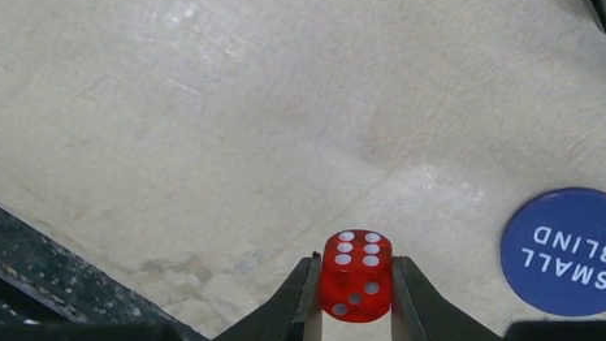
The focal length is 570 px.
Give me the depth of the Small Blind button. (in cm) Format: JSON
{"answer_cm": 18.7}
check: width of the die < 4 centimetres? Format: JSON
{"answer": true}
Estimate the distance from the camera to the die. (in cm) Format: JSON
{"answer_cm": 12.1}
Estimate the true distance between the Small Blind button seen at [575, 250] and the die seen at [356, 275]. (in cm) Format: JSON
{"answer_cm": 9.8}
